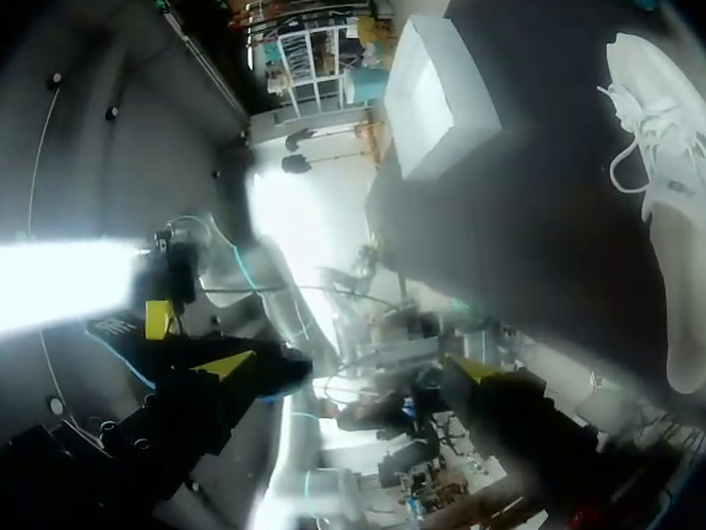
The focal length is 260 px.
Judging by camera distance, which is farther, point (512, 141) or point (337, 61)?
point (337, 61)

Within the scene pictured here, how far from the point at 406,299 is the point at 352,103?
3703 mm

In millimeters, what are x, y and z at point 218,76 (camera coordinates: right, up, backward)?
(-2227, 3117, -3014)

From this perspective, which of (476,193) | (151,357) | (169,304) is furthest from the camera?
(476,193)

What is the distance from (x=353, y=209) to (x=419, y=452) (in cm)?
412.4

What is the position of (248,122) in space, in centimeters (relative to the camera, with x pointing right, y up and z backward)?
(-213.7, 290.7, -439.2)

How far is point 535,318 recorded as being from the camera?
37.3cm

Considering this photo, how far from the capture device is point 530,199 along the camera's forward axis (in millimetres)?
338

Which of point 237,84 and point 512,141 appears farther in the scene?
point 237,84

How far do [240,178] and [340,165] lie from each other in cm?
192.9

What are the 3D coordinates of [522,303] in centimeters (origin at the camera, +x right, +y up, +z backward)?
(32.0, -7.3, -40.9)

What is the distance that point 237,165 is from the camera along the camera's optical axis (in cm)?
445.1

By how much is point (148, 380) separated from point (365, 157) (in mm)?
4802

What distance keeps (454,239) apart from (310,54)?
357.9cm

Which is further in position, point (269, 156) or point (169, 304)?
point (269, 156)

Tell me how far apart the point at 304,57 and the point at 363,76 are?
908mm

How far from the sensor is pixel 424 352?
6.885ft

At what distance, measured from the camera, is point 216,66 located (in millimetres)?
2865

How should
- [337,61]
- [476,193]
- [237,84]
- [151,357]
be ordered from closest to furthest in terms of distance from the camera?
[151,357] < [476,193] < [337,61] < [237,84]

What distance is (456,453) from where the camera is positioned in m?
2.645

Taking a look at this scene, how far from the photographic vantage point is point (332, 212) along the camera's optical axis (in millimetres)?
4479

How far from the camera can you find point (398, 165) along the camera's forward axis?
1.076 metres

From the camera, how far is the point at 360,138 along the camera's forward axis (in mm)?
4420
